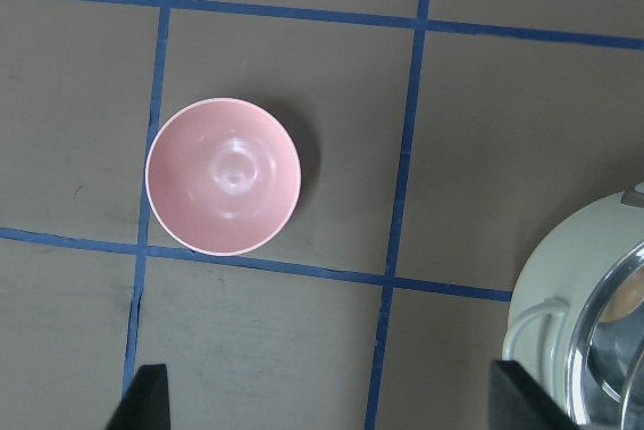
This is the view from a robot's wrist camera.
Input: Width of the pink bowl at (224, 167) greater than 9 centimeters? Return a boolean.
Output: true
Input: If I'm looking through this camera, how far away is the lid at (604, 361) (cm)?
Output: It's about 43.6 centimeters away.
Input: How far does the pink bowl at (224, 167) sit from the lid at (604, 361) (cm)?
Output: roughly 36.7 centimeters
